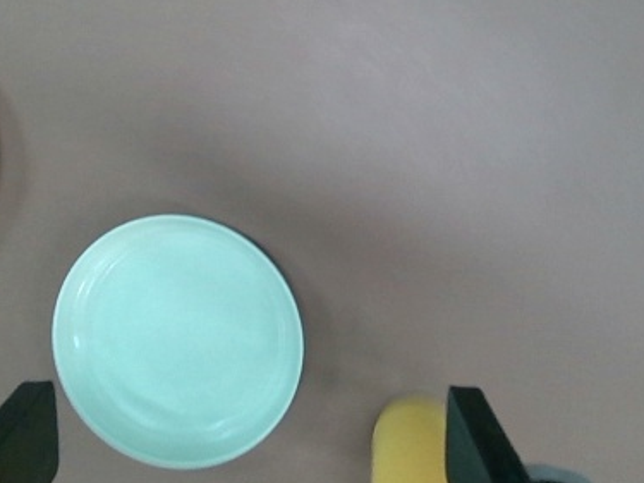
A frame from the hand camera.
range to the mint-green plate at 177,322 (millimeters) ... 525
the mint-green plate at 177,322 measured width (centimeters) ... 19.8
